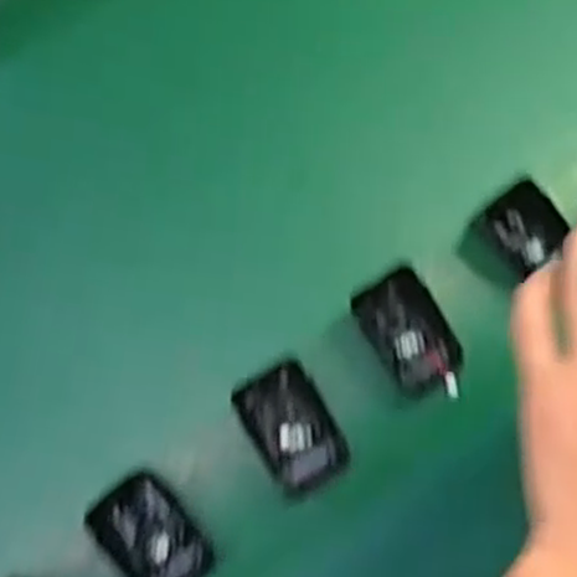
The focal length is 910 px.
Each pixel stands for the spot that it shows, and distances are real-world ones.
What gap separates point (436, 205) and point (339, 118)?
0.451ft

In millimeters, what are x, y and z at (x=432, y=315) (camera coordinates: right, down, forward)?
(83, 14, 536)

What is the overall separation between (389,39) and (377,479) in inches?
15.43

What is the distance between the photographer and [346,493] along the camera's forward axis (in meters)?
0.541

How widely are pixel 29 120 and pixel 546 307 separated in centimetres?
50.4

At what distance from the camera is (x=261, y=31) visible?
2.376ft

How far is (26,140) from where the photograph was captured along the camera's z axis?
773 millimetres

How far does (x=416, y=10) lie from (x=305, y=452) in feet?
1.387

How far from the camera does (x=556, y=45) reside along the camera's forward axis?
0.809 metres

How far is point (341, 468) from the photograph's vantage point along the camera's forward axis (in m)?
0.526

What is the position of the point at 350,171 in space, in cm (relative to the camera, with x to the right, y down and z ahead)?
(5.7, -10.8, 83.2)

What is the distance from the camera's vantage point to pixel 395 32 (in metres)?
0.768

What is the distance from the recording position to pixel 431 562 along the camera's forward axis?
0.549 meters

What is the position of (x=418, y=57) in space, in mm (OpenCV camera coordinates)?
(115, -203, 780)

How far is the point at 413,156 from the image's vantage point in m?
0.820

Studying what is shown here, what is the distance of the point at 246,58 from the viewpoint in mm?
732
